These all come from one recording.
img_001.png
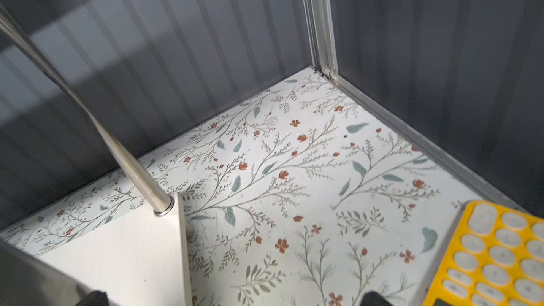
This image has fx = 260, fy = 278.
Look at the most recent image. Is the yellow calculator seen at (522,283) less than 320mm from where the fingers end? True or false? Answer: true
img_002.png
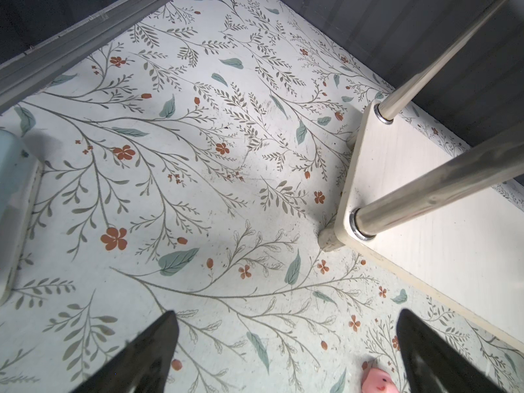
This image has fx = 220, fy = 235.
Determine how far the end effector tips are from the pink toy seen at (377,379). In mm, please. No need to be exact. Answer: 176mm
